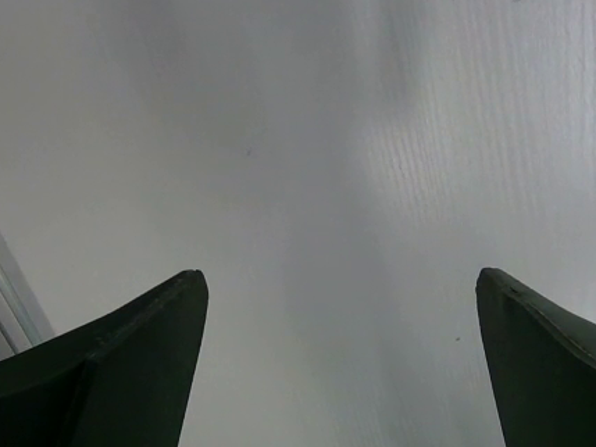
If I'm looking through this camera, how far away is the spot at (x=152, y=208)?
27.3 centimeters
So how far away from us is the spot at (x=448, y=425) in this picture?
32.6 centimeters
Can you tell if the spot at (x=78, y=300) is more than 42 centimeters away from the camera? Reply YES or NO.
NO
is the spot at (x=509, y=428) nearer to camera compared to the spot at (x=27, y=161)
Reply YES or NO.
YES
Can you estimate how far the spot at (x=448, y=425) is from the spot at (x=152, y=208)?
21.6 centimeters
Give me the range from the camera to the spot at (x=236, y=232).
27.6 centimeters
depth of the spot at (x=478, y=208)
26.4 centimeters
